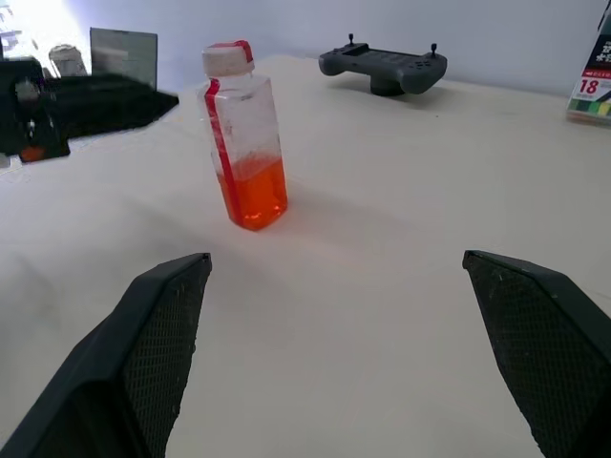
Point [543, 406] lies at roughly 7.0 centimeters from the camera.
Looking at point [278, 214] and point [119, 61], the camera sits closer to point [278, 214].
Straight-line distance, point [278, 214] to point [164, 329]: 30.7 centimeters.
